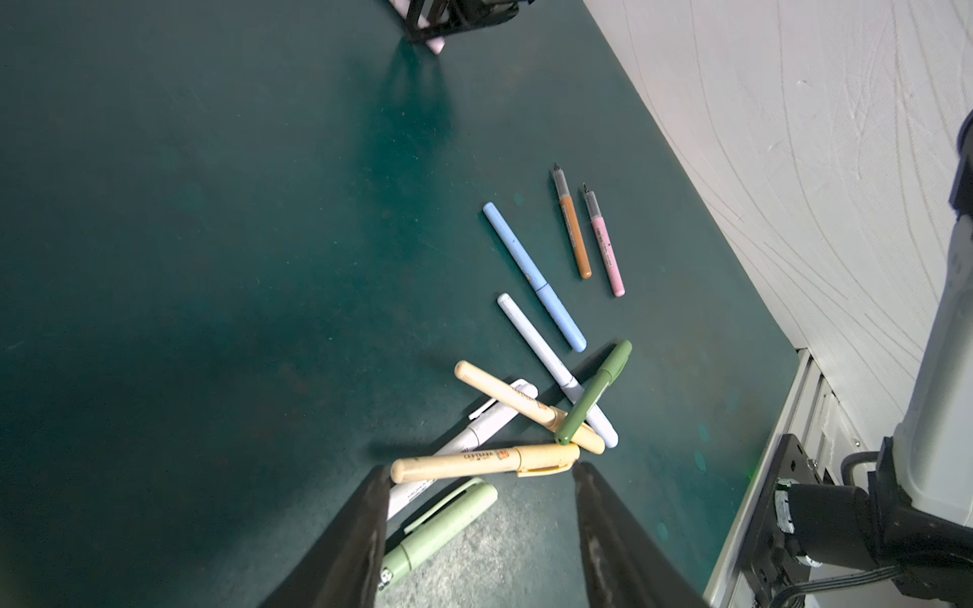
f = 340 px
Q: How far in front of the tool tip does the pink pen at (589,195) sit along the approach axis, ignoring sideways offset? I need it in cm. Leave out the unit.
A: 31.3
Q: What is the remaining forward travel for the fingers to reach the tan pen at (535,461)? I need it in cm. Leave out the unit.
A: 8.6
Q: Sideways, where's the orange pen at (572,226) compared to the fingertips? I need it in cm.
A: right 9.5
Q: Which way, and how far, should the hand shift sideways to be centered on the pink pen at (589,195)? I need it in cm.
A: right 12.4
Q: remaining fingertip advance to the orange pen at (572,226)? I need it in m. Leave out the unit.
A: 0.264
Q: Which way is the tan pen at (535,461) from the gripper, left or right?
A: right
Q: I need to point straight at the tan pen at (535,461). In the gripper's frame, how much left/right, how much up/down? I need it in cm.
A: right 3.7, then down 9.9
